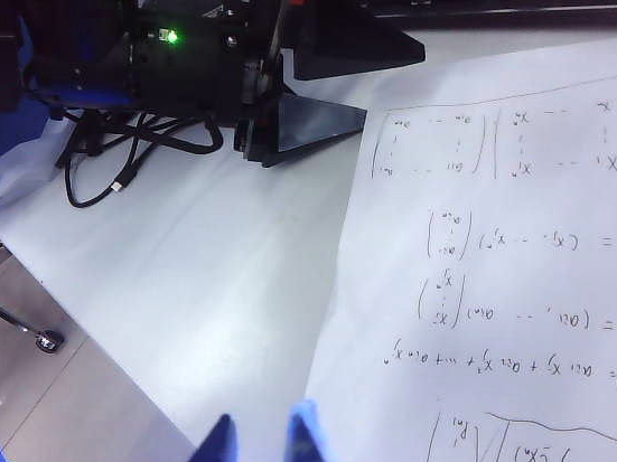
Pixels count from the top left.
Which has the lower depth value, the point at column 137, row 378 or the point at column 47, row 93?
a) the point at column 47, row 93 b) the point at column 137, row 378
a

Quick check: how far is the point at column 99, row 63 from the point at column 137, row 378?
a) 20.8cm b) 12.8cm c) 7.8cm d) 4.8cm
a

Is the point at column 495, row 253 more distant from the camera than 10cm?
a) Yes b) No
a

